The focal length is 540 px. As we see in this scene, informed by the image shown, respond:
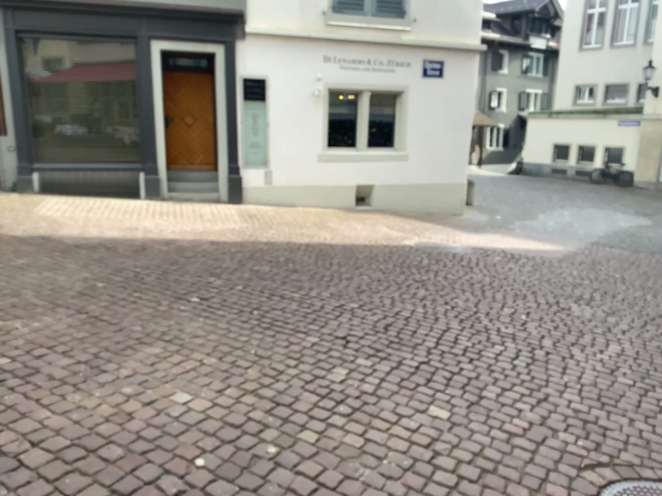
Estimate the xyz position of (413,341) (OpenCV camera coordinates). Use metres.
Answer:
(0.65, 0.68, 3.97)

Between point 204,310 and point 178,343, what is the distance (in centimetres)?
73

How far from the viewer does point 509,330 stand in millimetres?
4469

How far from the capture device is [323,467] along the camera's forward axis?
2.29m

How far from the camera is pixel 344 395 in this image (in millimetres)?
2975

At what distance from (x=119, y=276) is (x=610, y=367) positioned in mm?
4090

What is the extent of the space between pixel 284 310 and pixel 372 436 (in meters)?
1.89

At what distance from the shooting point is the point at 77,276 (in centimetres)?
484

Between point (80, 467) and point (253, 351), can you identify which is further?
point (253, 351)

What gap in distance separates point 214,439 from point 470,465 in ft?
3.80

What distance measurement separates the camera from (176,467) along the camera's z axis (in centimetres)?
218

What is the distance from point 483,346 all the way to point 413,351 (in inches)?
24.7

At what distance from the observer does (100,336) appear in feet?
11.3

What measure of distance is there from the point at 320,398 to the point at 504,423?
0.98 meters

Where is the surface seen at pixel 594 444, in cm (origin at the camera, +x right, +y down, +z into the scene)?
(136, 99, 274)

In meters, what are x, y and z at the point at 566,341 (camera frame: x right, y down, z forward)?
(1.92, 0.74, 4.33)

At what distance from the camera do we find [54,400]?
256cm

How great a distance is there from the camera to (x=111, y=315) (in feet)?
12.7

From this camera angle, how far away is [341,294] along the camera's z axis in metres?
4.96
